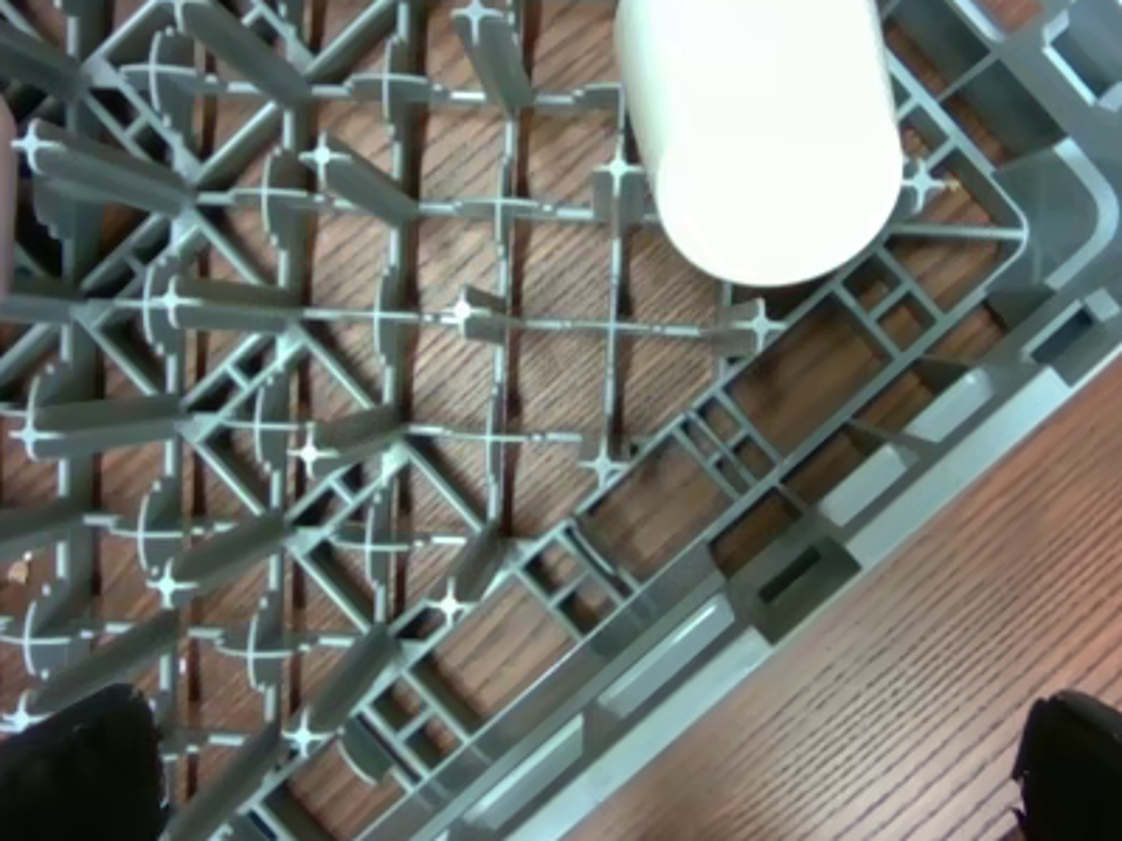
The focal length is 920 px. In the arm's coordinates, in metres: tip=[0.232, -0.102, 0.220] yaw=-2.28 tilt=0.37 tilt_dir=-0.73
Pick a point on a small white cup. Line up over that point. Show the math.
Small white cup: at (752, 46)
Spot straight below the gripper: (588, 468)
Error right in the image: about 0.037 m
Error up in the image: about 0.109 m
Image right, in the arm's axes = (cos(yaw), sin(yaw)) = (cos(-2.28), sin(-2.28)) = (-0.651, -0.759)
Image up, in the arm's axes = (-sin(yaw), cos(yaw)) = (0.759, -0.651)
Move = error right * image right + error up * image up = 0.037 * (-0.651, -0.759) + 0.109 * (0.759, -0.651) = (0.059, -0.099) m
Target = tip + move = (0.232, -0.102) + (0.059, -0.099) = (0.291, -0.201) m
Distance to move = sqrt(0.059^2 + (-0.099)^2) = 0.115 m
Already lined up (within 0.02 m)? 0.115 >= 0.02, so no
